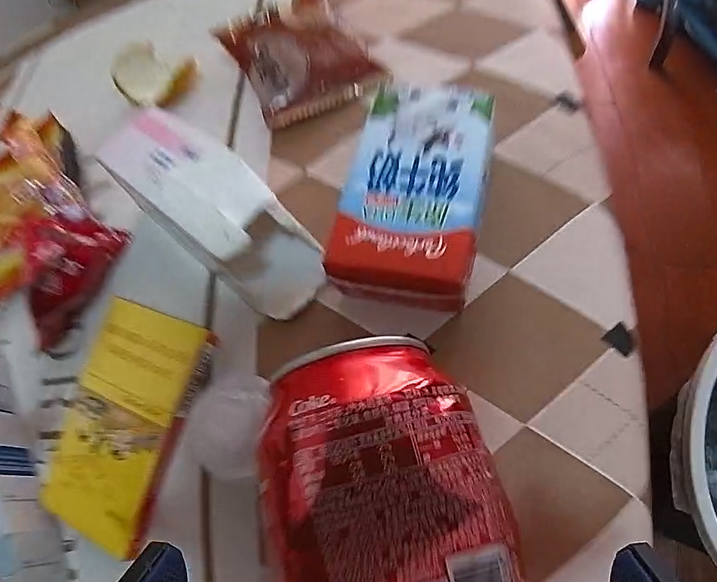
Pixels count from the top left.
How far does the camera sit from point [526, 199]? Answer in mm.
Approximately 197 millimeters.
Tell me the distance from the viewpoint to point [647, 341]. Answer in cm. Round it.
Approximately 57 centimeters.
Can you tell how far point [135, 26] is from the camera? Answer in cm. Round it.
Approximately 32 centimeters.
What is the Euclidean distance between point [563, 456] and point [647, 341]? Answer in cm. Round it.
Approximately 51 centimeters.
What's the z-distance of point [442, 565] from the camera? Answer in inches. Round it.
Approximately 4 inches.
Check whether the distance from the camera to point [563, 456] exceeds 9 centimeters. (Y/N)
Y.
